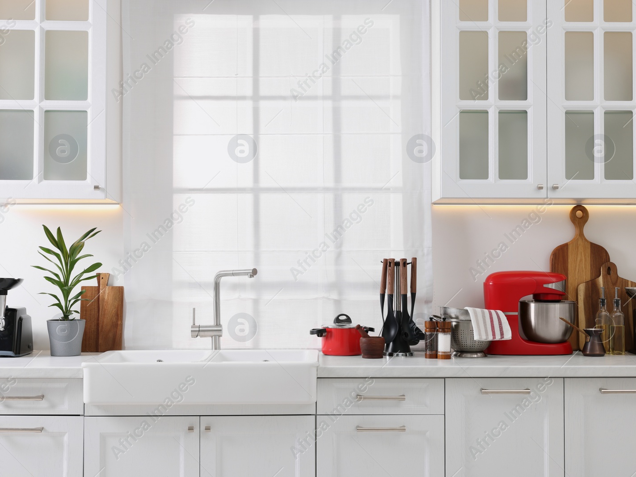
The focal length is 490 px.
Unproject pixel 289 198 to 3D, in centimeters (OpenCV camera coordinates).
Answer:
(-13, -19, 234)

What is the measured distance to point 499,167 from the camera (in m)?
2.11

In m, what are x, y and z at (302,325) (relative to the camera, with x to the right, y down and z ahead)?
(-0.07, 0.41, 2.30)

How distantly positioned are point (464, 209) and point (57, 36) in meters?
2.00

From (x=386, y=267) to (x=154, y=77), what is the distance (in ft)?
4.67

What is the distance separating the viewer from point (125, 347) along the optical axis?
2.31 m

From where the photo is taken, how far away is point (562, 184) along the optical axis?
2.08 metres

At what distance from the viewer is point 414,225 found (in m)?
2.31

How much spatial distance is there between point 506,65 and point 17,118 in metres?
2.13

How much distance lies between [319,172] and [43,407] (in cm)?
149

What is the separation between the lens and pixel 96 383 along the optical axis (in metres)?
1.76

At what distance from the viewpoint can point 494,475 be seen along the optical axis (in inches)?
71.2

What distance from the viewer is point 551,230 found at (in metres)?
2.37

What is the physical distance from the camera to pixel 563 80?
2091 mm

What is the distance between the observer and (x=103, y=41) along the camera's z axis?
84.1 inches

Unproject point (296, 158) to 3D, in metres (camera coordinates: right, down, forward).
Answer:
(-0.10, -0.38, 2.34)

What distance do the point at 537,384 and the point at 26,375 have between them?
1.91 metres

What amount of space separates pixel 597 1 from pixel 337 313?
180 cm
